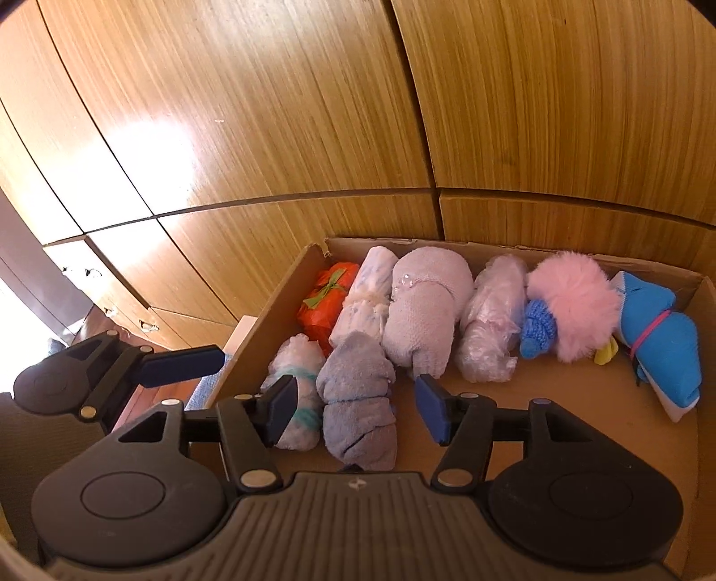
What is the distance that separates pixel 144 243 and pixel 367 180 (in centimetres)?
37.2

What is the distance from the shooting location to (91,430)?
0.287 feet

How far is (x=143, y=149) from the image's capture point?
256 millimetres

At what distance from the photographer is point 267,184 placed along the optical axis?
0.799 feet

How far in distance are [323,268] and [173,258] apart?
26.5 cm

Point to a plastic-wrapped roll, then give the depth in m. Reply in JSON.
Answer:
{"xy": [492, 317], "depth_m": 0.174}

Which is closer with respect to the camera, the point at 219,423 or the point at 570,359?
the point at 219,423

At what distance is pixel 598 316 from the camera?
146 mm

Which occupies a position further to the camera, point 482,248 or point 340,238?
point 340,238

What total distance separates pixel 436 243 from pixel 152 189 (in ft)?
0.984

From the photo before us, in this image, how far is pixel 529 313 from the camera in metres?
0.168

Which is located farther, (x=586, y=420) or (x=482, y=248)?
(x=482, y=248)

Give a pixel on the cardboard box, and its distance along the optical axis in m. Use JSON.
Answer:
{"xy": [278, 309], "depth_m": 0.232}

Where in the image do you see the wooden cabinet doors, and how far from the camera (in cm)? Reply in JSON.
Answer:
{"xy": [269, 112], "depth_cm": 18.8}

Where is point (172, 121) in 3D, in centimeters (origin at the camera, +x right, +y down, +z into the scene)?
(-14.8, -14.9, 21.8)

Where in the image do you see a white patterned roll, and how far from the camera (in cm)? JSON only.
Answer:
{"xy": [365, 300], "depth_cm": 21.1}

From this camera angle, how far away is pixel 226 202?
28.1 cm

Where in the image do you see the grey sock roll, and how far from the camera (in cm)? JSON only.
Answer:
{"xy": [358, 402], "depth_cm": 16.5}

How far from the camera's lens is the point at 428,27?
0.116 metres

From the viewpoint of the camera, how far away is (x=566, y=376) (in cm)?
16.3

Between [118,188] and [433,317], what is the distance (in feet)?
1.295

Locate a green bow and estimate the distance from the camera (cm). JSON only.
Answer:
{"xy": [332, 282], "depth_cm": 24.2}

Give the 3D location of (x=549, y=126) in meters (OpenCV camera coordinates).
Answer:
(0.101, -0.089, 0.130)
